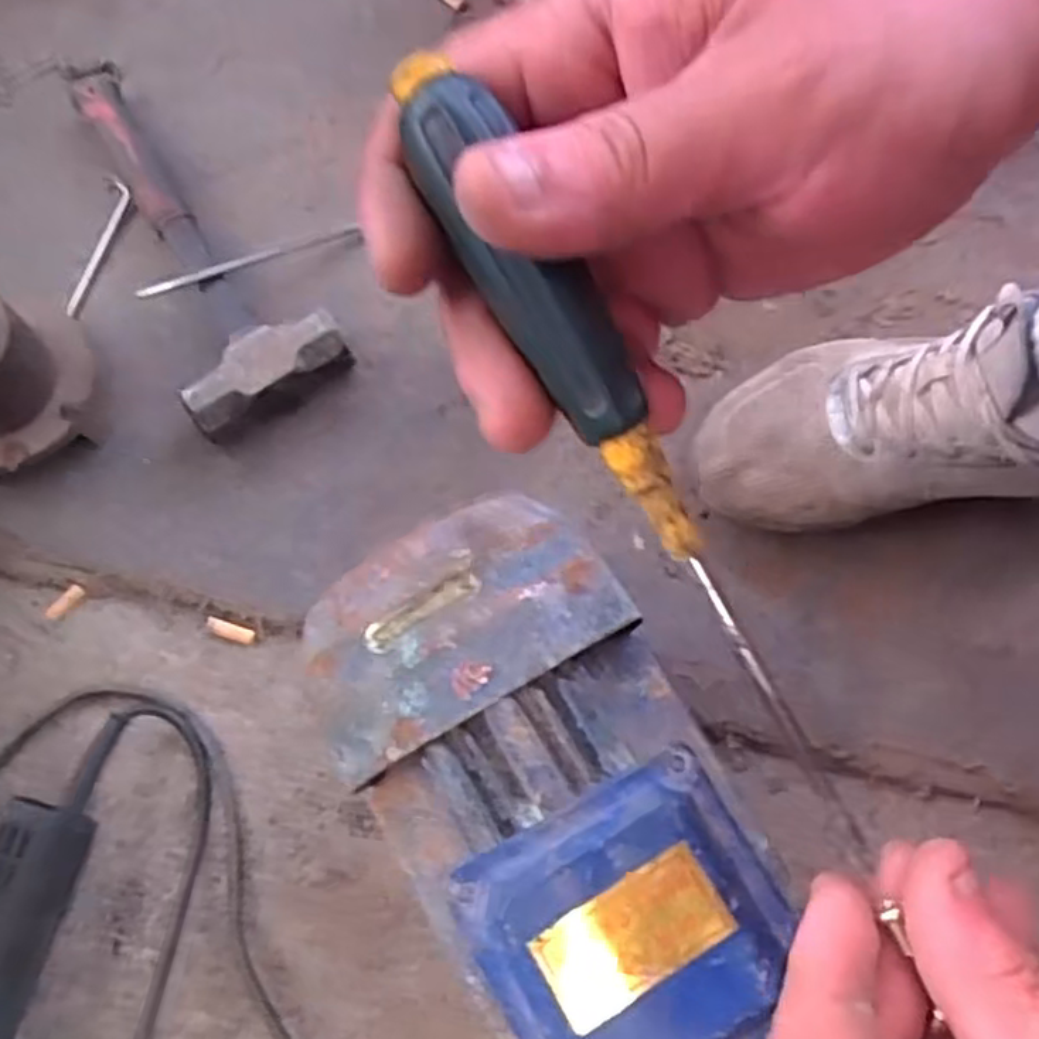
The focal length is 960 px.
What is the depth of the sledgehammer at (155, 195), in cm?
68.8
